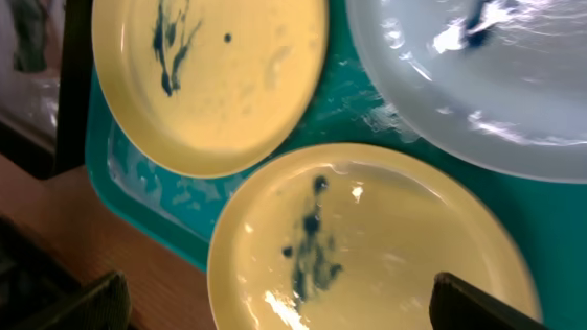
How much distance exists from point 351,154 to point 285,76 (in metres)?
0.066

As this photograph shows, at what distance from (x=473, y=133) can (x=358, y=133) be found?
2.39 inches

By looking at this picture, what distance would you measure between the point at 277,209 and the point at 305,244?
0.029 metres

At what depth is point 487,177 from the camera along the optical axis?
0.182 meters

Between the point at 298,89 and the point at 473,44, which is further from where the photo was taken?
the point at 298,89

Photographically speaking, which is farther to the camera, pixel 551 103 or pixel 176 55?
pixel 176 55

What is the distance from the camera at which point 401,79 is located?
181 mm

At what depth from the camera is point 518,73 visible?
0.164 meters

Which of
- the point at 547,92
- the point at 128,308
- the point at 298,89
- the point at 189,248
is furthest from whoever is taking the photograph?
the point at 189,248

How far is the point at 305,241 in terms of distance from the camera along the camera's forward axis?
0.727ft

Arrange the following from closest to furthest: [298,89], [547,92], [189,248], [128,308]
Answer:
[128,308], [547,92], [298,89], [189,248]

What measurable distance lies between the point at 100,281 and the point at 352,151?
0.143 meters

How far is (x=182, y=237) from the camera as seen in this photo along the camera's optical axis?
272mm

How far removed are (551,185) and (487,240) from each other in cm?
4.1

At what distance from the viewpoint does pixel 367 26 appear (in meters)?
0.178

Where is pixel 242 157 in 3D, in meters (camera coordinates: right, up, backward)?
(-0.036, 0.006, -0.236)

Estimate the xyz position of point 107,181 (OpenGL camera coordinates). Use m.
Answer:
(-0.168, -0.015, -0.297)

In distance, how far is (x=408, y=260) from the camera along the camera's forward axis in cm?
19.7

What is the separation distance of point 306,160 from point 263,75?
0.211 feet

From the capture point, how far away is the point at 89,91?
0.276 metres

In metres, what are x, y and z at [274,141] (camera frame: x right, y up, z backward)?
(-0.012, 0.015, -0.221)

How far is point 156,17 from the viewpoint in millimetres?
246

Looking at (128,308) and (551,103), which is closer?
(128,308)
